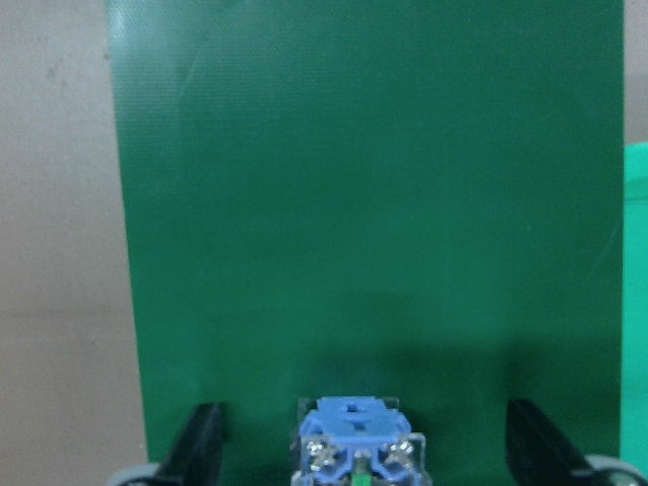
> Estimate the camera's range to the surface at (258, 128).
~13.2 cm
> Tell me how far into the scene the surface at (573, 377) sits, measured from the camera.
~14.5 cm
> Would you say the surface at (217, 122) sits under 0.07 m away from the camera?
No
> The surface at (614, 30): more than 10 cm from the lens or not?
Yes
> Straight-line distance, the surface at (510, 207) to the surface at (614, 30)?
~5.9 cm
